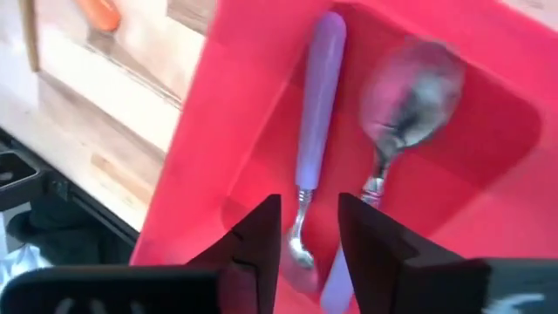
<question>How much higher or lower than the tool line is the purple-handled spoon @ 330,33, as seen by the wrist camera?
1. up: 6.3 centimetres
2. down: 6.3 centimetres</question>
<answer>1</answer>
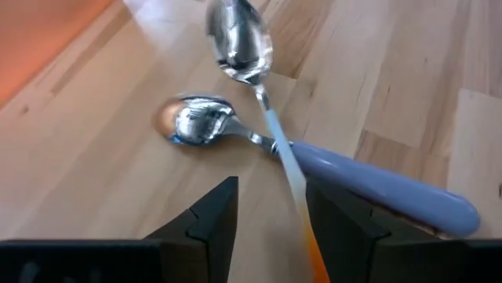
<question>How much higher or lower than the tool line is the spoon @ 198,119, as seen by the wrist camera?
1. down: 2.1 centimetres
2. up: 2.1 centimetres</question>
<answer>2</answer>
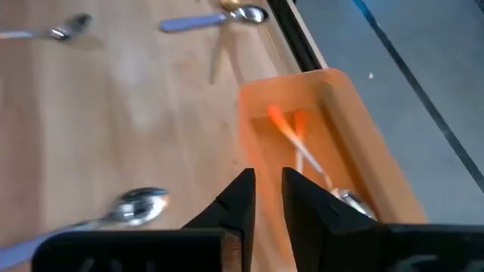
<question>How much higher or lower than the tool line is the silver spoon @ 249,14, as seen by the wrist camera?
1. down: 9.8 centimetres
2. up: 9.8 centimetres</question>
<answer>2</answer>
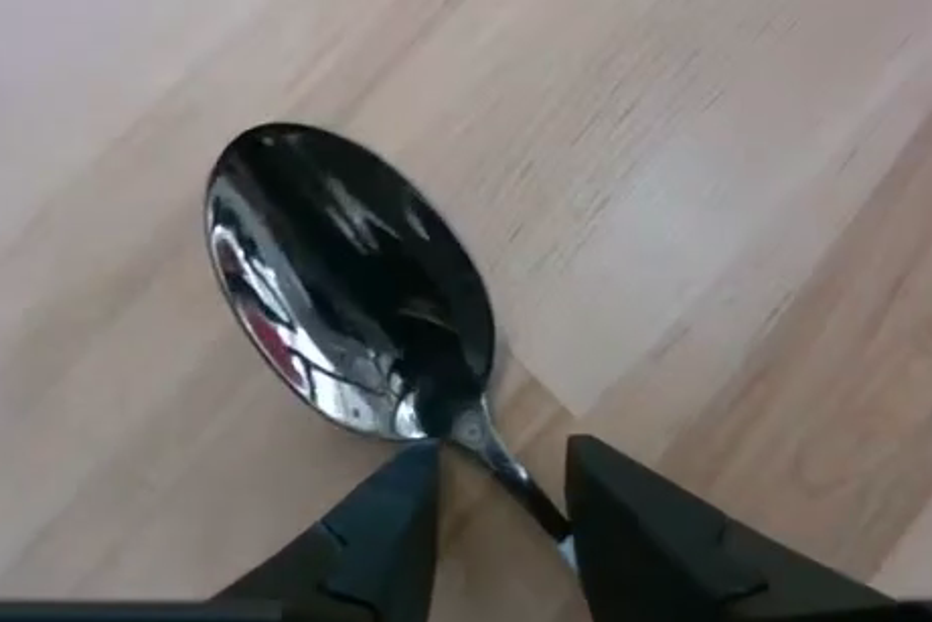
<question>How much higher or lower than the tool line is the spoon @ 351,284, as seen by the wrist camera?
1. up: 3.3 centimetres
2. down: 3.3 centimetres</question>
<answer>1</answer>
